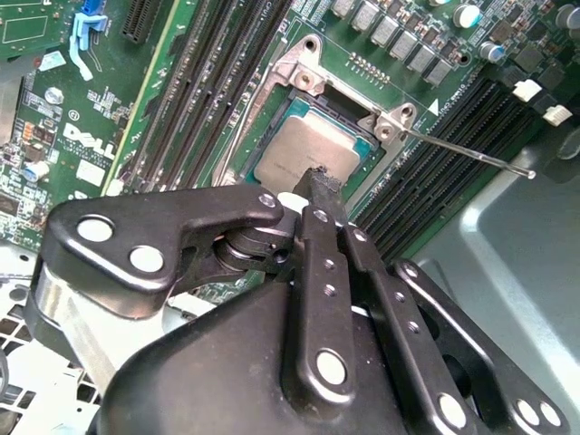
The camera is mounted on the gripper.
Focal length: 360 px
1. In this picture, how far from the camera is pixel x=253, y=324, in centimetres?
7.1
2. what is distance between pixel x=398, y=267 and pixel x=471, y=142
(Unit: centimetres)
9.7
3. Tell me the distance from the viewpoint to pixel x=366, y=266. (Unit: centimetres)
10.8
